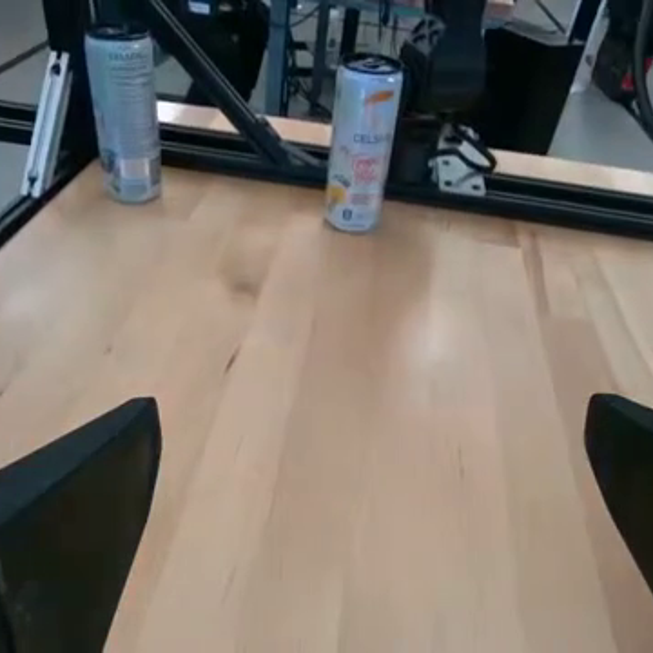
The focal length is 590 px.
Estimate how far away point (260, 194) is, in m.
0.629
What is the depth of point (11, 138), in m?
0.665
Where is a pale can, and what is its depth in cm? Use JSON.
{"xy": [360, 147], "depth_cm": 53.0}
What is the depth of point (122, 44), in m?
0.497
